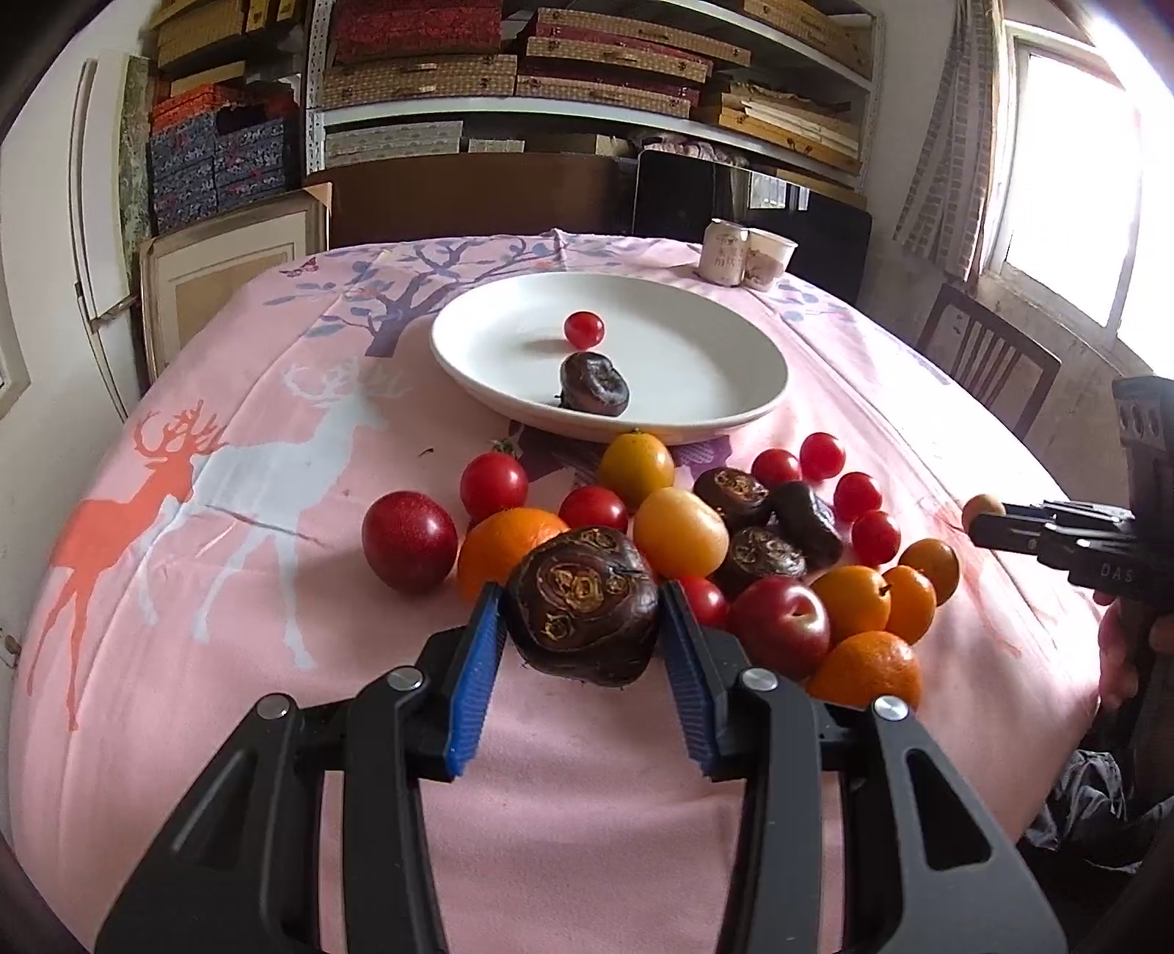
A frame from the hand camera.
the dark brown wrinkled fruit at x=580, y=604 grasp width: 3.6 cm.
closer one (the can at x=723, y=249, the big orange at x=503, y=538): The big orange.
